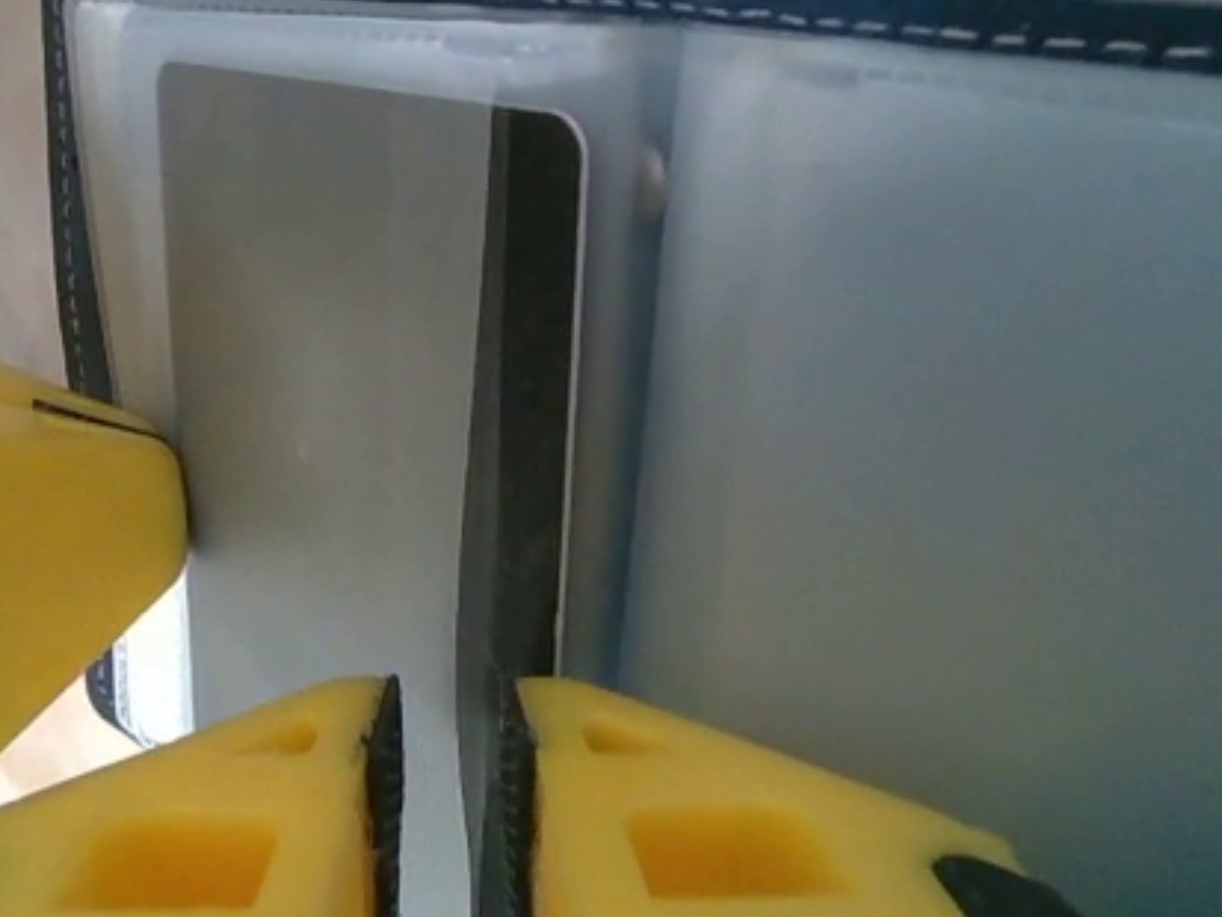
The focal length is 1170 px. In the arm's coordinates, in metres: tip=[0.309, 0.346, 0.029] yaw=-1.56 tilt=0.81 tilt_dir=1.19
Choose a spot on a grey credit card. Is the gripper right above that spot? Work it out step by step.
Grey credit card: pixel (329, 371)
Where the gripper would land: (561, 672)
Gap right in the picture ≈ -0.028 m
Gap up in the picture ≈ 0.022 m
Picture right, in the arm's axes = (cos(yaw), sin(yaw)) = (cos(-1.56), sin(-1.56)) = (0.011, -1.000)
Picture up, in the arm's axes = (-sin(yaw), cos(yaw)) = (1.000, 0.011)
Move = gap right × picture right + gap up × picture up = -0.028 × (0.011, -1.000) + 0.022 × (1.000, 0.011) = (0.022, 0.028) m
Target = tip + move = (0.309, 0.346) + (0.022, 0.028) = (0.331, 0.374) m
Distance to move = √(0.022² + 0.028²) = 0.036 m
Lined up (within 0.02 m)? 0.036 ≥ 0.02, so no
